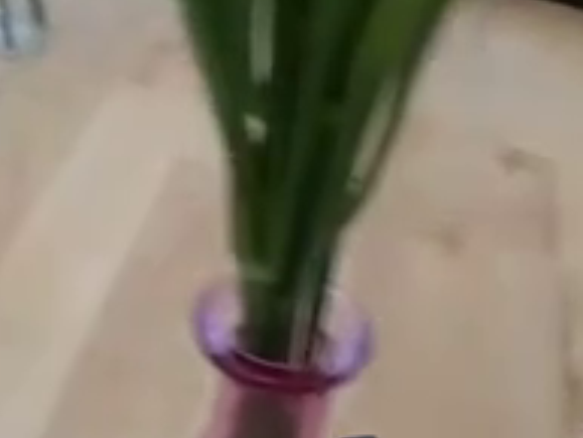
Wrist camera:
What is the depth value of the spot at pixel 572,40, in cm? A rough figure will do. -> 66 cm
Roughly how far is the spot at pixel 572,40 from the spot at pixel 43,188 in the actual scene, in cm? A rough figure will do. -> 38 cm
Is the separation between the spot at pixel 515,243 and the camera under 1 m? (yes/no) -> yes
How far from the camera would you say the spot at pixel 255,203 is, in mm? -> 167 mm
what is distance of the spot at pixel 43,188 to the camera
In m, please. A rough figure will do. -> 0.46 m
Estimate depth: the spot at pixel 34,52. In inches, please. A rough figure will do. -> 22 in
